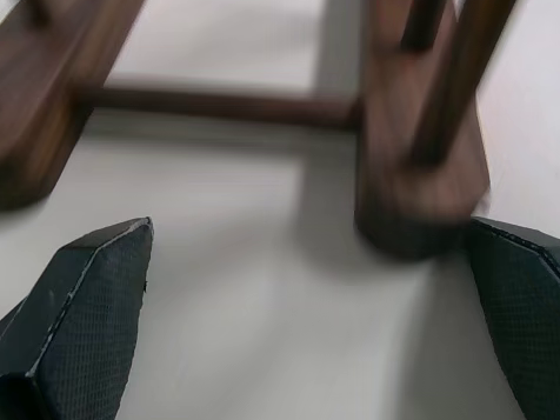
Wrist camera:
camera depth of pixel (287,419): 0.085 meters
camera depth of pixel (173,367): 0.089 meters
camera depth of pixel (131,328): 0.090 meters
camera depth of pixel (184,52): 0.141 meters
